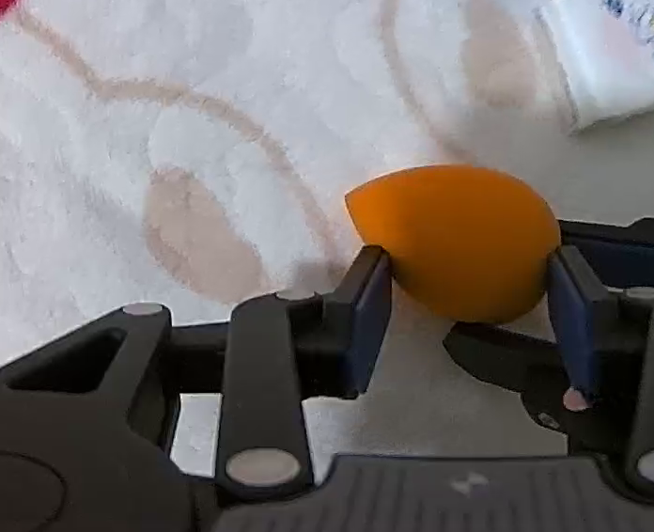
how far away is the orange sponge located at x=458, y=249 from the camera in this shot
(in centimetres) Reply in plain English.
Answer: It's about 14.0 cm away.
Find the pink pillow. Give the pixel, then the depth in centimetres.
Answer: I don't see the pink pillow anywhere in the frame.
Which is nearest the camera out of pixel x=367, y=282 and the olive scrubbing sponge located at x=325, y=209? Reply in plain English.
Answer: I can't spot any olive scrubbing sponge.
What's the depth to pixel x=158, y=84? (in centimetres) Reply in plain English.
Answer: Roughly 18.3 cm from the viewpoint.
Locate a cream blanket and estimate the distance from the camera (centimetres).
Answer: x=81, y=133, 17.7 cm
